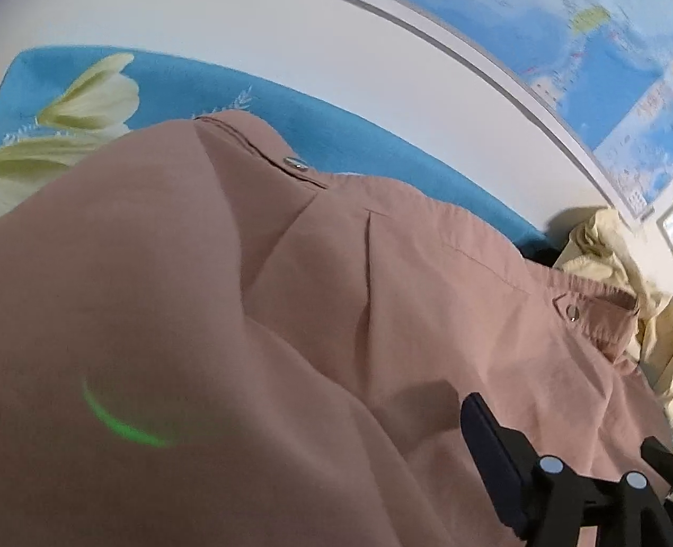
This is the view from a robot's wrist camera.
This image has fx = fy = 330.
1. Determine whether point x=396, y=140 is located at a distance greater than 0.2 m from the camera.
yep
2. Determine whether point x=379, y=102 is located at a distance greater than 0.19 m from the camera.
yep
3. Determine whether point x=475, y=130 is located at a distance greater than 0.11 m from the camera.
yep
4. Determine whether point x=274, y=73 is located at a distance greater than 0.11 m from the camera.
yep
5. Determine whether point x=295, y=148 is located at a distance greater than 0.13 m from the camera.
yep
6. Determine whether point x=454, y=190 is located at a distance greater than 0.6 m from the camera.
nope
